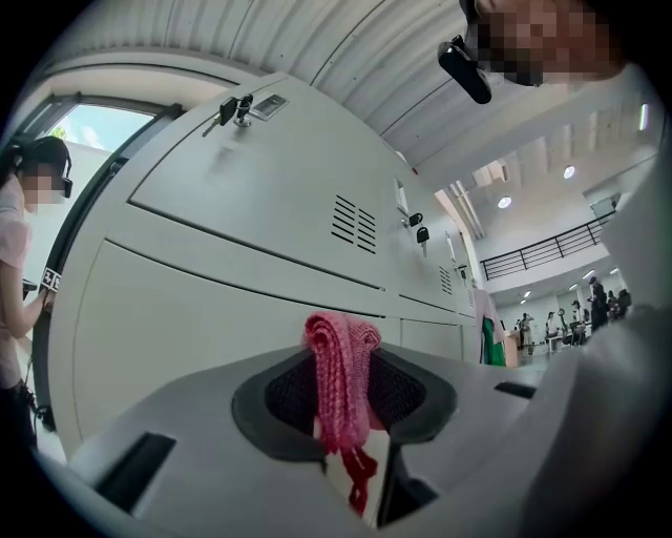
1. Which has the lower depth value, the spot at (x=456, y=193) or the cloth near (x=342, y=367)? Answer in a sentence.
The cloth near (x=342, y=367) is the nearer one.
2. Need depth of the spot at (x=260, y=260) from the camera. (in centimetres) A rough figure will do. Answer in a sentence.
It's about 11 centimetres away.
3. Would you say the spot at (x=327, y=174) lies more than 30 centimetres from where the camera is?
no
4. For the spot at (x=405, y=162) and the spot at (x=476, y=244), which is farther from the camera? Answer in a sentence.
The spot at (x=476, y=244) lies farther out.
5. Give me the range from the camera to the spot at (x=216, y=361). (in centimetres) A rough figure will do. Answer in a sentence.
I'd say 8 centimetres.
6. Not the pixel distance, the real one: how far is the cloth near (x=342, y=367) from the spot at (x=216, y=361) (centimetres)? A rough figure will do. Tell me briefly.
About 8 centimetres, straight-line.
